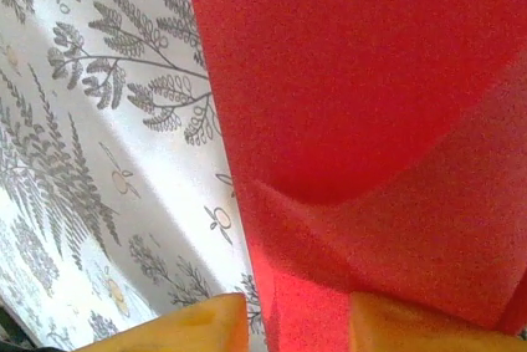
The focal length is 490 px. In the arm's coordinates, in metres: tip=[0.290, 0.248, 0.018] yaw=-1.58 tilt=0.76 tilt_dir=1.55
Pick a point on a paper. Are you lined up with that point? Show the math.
Paper: pixel (390, 21)
Going straight down, the gripper lands at: (320, 299)
Error right in the picture ≈ 0.012 m
Error up in the picture ≈ 0.057 m
Picture right, in the arm's axes = (cos(yaw), sin(yaw)) = (cos(-1.58), sin(-1.58)) = (-0.009, -1.000)
Picture up, in the arm's axes = (-sin(yaw), cos(yaw)) = (1.000, -0.009)
Move = error right × picture right + error up × picture up = 0.012 × (-0.009, -1.000) + 0.057 × (1.000, -0.009) = (0.057, -0.013) m
New position = tip + move = (0.290, 0.248) + (0.057, -0.013) = (0.347, 0.235) m
Length of the move = √(0.057² + (-0.013)²) = 0.058 m
Lined up (within 0.02 m)? 0.058 ≥ 0.02, so no
